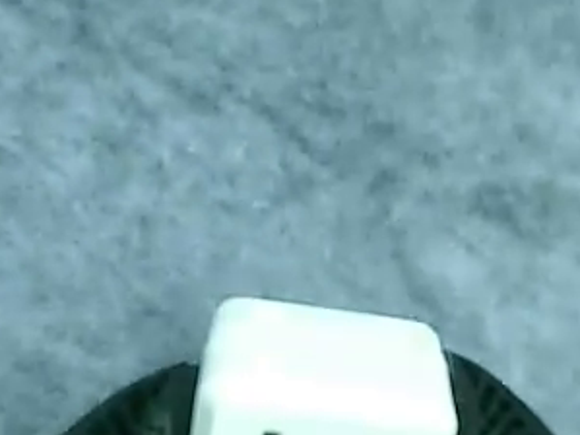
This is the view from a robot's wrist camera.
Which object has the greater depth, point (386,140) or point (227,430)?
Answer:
point (386,140)
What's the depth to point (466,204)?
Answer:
~132 millimeters
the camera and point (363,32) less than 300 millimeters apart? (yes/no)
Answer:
yes
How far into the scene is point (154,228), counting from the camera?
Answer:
~134 millimeters
